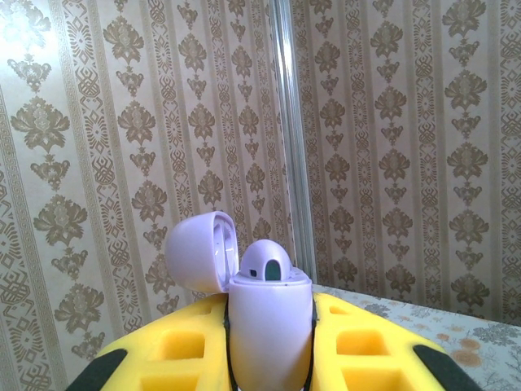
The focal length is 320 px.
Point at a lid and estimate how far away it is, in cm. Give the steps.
Pixel: (201, 252)
Edges: (197, 215), (206, 292)
Size in the image = sqrt((206 - 197)**2 + (292 - 215)**2) = 78 px
Physical size ~ 1.9 cm
Depth = focal length * physical size / size in the image = 320 * 1.9 / 78 = 7.8 cm
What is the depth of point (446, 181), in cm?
64.7
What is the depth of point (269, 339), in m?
0.067
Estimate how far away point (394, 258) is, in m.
0.749
